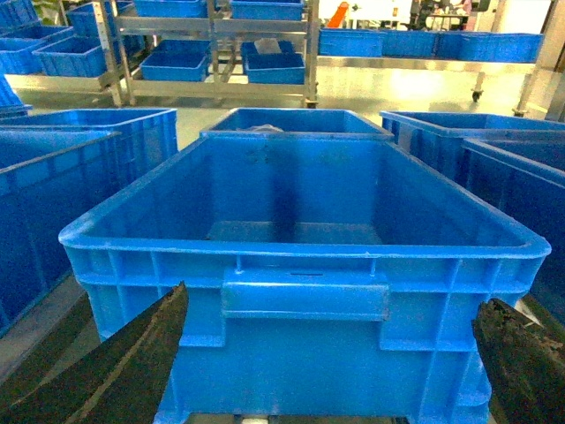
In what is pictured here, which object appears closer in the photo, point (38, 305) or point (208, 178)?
point (38, 305)

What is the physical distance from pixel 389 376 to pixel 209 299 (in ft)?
0.480

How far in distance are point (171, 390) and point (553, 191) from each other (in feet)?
1.516

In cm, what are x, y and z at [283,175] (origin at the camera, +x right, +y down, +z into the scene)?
(-0.7, -7.7, 62.1)

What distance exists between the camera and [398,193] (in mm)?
513

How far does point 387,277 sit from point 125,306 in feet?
0.563

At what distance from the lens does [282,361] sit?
0.256 m

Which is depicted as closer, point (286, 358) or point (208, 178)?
point (286, 358)

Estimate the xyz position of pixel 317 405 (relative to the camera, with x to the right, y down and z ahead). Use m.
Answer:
(0.023, 0.147, 0.277)

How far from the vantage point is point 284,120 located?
3.418 ft

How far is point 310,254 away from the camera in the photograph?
0.685 ft

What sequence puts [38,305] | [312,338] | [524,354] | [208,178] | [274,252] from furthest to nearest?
[208,178], [38,305], [312,338], [274,252], [524,354]

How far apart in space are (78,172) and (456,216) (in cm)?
50.0

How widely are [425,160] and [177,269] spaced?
658 mm

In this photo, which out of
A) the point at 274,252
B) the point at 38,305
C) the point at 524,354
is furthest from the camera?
the point at 38,305

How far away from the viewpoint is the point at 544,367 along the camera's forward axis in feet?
0.241

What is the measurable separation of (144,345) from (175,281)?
6.09 inches

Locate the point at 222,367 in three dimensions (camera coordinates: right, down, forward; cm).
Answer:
(-4.8, 10.9, 25.9)

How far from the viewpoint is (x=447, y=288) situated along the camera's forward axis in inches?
8.86

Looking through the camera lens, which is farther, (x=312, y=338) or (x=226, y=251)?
(x=312, y=338)

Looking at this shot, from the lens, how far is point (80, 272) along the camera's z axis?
9.03 inches

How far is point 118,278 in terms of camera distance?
0.733 feet

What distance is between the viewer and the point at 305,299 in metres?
0.216
